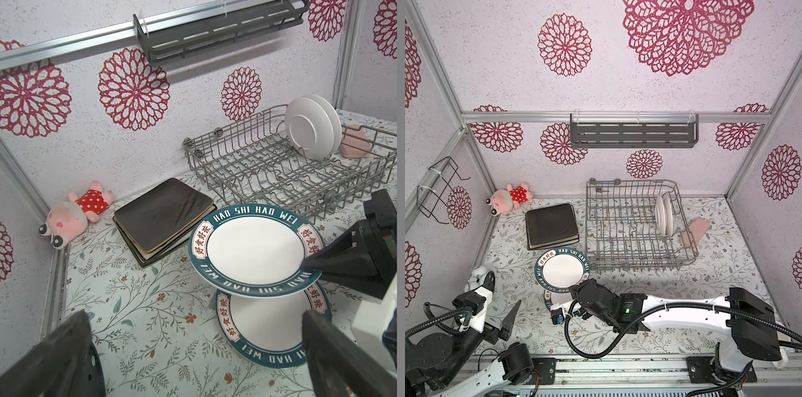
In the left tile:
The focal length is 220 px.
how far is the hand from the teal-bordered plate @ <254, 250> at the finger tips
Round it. 24cm
